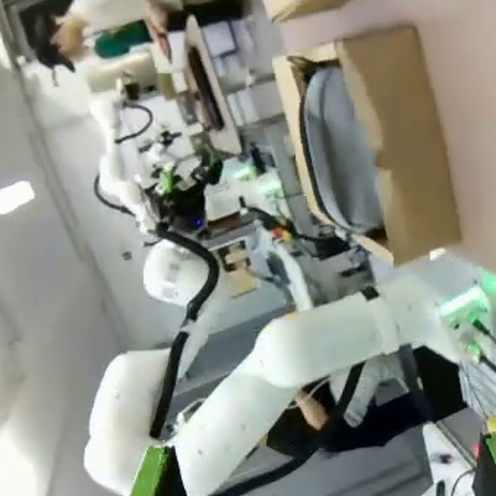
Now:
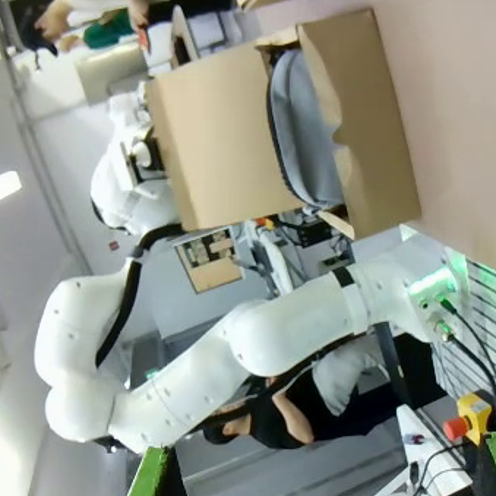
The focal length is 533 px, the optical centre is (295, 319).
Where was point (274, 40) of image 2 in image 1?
[308, 57]
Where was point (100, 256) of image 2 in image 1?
[113, 267]
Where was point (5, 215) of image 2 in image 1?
[17, 225]
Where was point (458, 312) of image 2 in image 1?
[490, 333]
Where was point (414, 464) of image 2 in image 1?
[441, 483]
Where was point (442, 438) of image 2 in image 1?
[469, 457]
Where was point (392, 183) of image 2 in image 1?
[433, 208]
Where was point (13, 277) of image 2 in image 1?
[27, 288]
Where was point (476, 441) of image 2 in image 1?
out of view
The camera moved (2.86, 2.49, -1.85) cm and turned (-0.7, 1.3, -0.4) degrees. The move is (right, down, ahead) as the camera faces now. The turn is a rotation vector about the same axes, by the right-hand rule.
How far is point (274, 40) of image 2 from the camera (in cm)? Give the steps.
Same point in image 1: (308, 57)
Lens distortion: too large to triangulate
Depth: about 55.0 cm
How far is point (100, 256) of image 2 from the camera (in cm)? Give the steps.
Same point in image 1: (113, 267)
Lens distortion: too large to triangulate
Depth: about 605.1 cm
